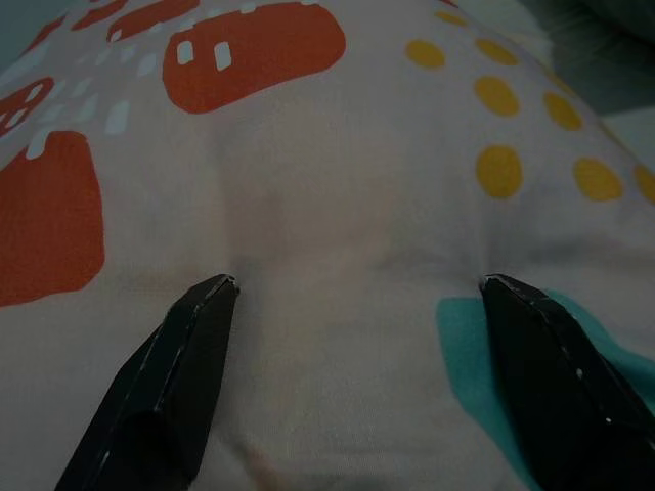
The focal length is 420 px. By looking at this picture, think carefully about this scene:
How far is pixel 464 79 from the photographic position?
12.9cm

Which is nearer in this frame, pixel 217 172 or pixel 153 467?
pixel 153 467

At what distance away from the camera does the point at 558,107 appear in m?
0.13

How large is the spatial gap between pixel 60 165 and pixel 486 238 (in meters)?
0.12

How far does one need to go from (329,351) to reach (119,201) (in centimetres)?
7.1

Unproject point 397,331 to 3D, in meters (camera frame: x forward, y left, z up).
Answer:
(0.099, -0.016, -0.020)

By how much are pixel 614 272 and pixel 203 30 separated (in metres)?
0.16

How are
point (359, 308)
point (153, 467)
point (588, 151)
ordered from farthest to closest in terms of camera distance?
point (588, 151) > point (359, 308) > point (153, 467)

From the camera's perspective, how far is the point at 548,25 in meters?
0.38

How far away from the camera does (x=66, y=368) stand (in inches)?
3.74

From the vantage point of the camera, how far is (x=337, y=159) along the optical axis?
11.2cm

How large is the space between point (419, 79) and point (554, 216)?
56 millimetres

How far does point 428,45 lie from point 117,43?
0.14 metres

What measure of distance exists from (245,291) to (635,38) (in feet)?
1.25

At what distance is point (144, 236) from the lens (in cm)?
11.1

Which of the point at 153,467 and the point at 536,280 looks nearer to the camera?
the point at 153,467

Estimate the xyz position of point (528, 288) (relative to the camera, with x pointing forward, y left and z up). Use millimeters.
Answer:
(94, -45, -9)

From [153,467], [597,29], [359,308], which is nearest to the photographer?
[153,467]

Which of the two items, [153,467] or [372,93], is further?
[372,93]

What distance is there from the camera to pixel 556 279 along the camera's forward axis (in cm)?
11.1

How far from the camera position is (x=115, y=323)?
10.1 centimetres

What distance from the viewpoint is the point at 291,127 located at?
0.383 feet

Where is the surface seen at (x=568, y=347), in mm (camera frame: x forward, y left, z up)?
(75, -43, -18)
